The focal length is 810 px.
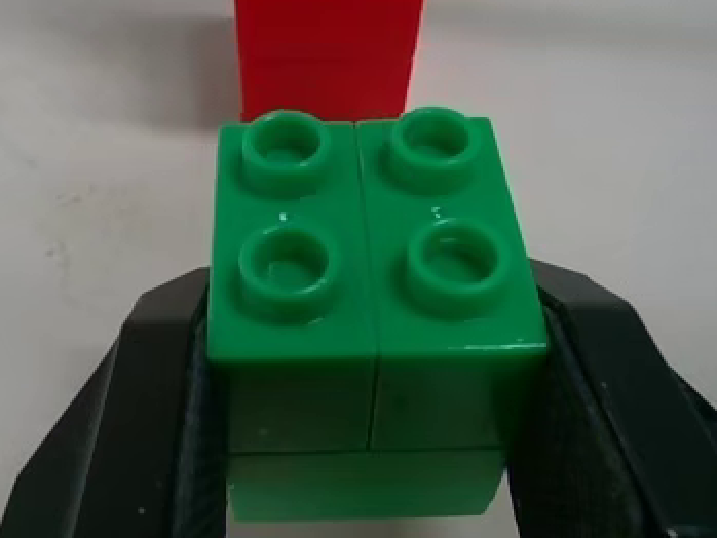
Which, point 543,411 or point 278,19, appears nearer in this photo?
point 543,411

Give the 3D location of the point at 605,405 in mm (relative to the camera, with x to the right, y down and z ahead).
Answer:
(20, 11, 68)

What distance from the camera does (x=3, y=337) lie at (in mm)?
134

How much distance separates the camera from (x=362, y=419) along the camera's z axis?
0.274 feet

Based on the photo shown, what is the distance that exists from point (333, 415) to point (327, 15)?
0.220ft

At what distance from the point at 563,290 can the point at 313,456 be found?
1.28 inches

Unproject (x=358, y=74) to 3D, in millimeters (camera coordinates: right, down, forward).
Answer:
(0, -33, 135)

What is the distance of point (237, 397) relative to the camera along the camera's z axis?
0.260 ft

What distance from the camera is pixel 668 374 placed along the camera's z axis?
71 mm

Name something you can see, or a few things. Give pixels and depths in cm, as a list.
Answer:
- green cube (370, 288): 7.9 cm

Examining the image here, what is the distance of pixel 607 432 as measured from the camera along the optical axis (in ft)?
0.219

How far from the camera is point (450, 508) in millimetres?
108

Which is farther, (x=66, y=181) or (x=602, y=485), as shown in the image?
(x=66, y=181)

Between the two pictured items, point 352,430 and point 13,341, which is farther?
point 13,341

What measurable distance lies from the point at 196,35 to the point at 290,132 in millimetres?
86

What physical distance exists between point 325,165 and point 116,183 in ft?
0.248

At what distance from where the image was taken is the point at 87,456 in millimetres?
64

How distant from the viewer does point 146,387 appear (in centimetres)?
6.9
